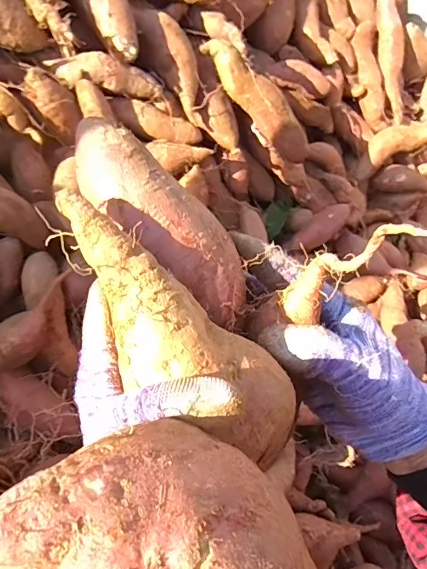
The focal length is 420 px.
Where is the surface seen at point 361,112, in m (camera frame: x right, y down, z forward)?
(0.261, -0.301, 0.743)

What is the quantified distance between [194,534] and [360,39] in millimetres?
813

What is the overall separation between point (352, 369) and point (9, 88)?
0.422 m

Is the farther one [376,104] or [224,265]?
[376,104]

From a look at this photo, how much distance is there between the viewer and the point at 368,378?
204 mm

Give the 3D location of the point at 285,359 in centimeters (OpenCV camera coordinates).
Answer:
(3.5, 3.6, 19.7)

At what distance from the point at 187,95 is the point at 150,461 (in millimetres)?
476

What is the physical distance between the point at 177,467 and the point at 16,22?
1.548 feet

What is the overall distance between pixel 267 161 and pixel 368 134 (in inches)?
10.31

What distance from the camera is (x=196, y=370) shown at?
0.156 metres

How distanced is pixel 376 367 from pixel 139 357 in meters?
0.122

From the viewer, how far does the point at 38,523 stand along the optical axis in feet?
0.284

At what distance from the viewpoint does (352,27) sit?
0.711 m

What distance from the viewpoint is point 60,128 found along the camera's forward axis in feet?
1.512

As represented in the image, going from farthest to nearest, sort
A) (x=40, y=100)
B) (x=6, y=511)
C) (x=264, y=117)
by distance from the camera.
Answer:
(x=264, y=117) > (x=40, y=100) > (x=6, y=511)

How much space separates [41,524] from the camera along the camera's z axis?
0.284ft

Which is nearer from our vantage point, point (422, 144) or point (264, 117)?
point (264, 117)

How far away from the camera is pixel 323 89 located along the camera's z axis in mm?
668

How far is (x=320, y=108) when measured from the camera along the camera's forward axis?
2.290 ft

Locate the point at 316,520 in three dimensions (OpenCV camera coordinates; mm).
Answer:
(110, 252, 431)

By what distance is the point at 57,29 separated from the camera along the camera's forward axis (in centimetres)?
40.5

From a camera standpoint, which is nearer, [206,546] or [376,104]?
[206,546]

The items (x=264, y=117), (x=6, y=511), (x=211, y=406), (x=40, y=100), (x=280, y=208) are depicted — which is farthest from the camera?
(x=280, y=208)
